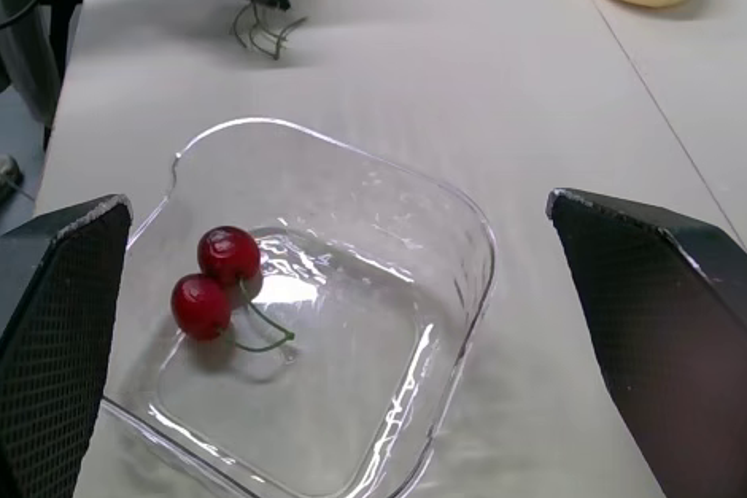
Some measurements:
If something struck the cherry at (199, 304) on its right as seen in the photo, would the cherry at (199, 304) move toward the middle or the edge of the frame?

The edge

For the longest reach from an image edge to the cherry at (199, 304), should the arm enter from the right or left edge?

Right

